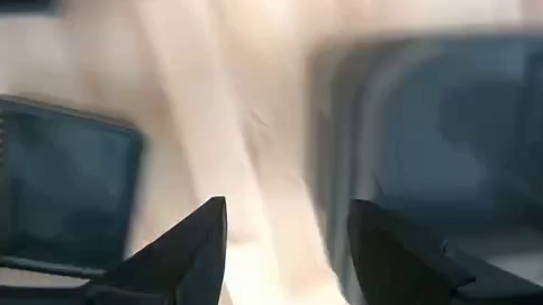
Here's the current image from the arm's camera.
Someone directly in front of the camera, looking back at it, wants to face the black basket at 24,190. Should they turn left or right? right
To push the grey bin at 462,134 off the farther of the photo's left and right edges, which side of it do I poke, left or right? right
